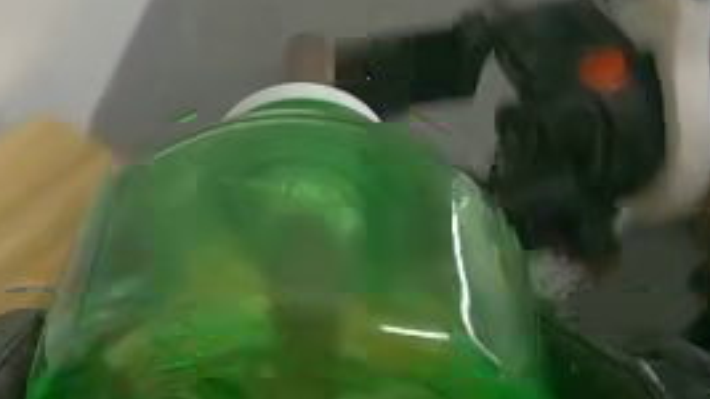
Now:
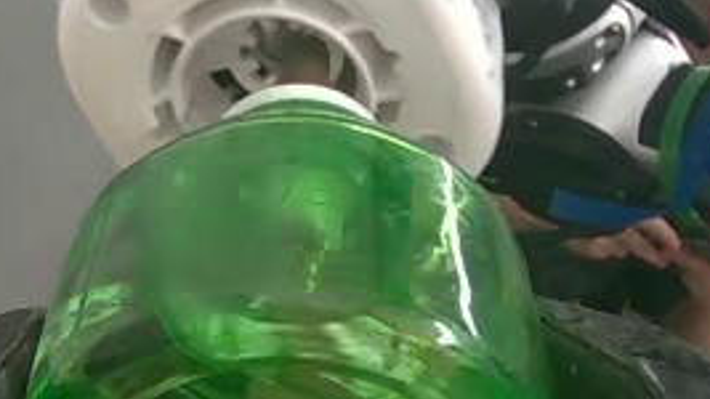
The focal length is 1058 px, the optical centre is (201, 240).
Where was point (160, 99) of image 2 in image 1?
moved
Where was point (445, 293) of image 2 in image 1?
on the gripper
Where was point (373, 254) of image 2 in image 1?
on the gripper
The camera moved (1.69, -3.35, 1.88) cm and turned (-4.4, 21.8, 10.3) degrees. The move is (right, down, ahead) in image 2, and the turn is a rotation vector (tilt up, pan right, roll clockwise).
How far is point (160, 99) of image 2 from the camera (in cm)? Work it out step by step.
Same point in image 1: it moved, so can't triangulate
Depth by eye: about 13.6 cm
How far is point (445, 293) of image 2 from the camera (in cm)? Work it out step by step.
Same point in image 1: it moves with the camera, so can't triangulate
Depth by eye: about 8.0 cm
